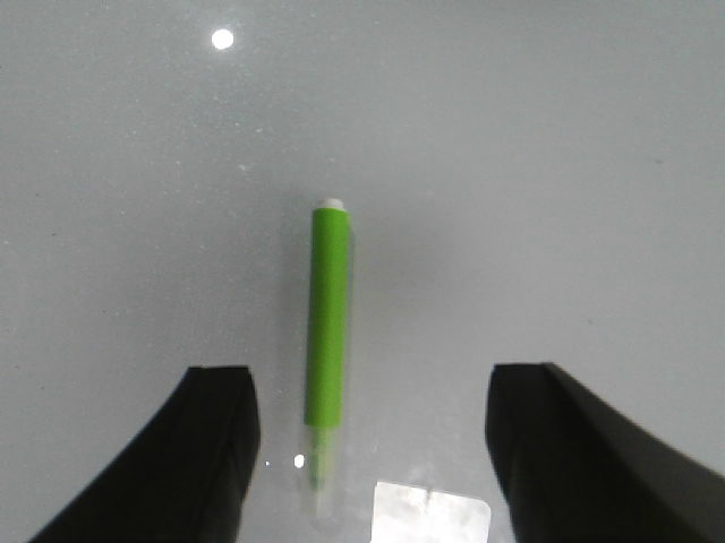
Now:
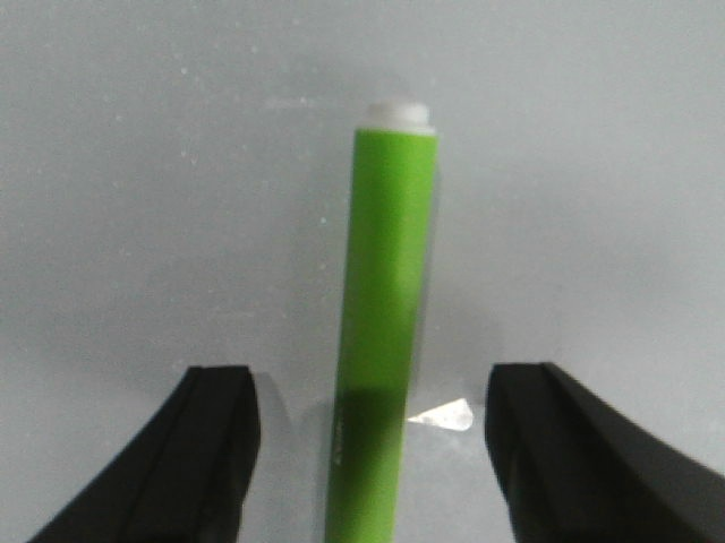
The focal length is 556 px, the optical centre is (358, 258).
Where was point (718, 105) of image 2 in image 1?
[475, 206]
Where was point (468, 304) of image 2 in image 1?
[375, 296]
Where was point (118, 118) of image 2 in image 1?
[218, 217]
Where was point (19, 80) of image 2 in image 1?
[177, 203]
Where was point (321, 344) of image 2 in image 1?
[306, 318]
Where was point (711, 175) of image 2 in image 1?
[477, 235]
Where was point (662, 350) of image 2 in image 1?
[469, 316]
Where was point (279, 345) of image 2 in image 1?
[286, 319]
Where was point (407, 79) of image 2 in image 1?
[342, 198]
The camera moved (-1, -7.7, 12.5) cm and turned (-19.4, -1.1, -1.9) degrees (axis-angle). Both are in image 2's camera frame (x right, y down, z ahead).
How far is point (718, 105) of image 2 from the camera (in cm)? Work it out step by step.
In image 1: (475, 206)
Lens distortion: small
Corrected for the turn = (475, 206) rotated by (19.4, 1.1, 1.9) degrees = (503, 6)
Parallax in x = 503 - 718 = -215 px
Pixels from centre = 503 - 358 = 145 px
Depth = (focal length · move right - pixels from centre · move ahead) / parallax = (556 · (-1) - 145 · 12.5) / (-215) = (-556 - 1812.5) / (-215) = -2368.5 / (-215) = 11.0 cm
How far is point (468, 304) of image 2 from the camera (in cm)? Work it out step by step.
In image 1: (375, 296)
Lens distortion: small
Corrected for the turn = (375, 296) rotated by (19.4, 1.1, 1.9) degrees = (388, 105)
Parallax in y = 105 - 304 = -199 px
Pixels from centre = 105 - 258 = -153 px
Depth = (focal length · move down - pixels from centre · move ahead) / parallax = (556 · (-7.7) - (-153) · 12.5) / (-199) = (-4281.2 - (-1912.5)) / (-199) = -2368.7 / (-199) = 11.9 cm
